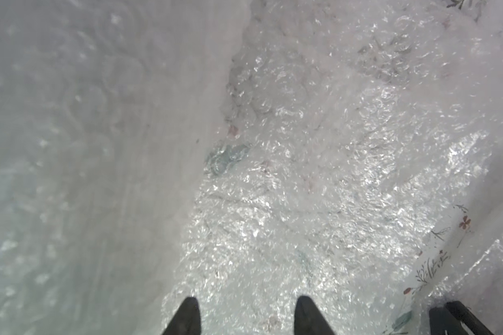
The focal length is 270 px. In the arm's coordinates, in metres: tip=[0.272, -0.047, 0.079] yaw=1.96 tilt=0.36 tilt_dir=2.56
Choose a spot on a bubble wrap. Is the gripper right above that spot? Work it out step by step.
Bubble wrap: at (323, 168)
Spot straight below the gripper: (216, 216)
Gap right in the image ~ 0.068 m
Gap up in the image ~ 0.021 m
Image right, in the arm's axes = (cos(yaw), sin(yaw)) = (cos(1.96), sin(1.96)) = (-0.379, 0.925)
Image up, in the arm's axes = (-sin(yaw), cos(yaw)) = (-0.925, -0.379)
Move = gap right * image right + gap up * image up = 0.068 * (-0.379, 0.925) + 0.021 * (-0.925, -0.379) = (-0.045, 0.055) m
Goal = tip + move = (0.272, -0.047) + (-0.045, 0.055) = (0.227, 0.008) m
Length of the move = sqrt((-0.045)**2 + 0.055**2) = 0.071 m
Lined up (within 0.02 m)? 0.071 >= 0.02, so no
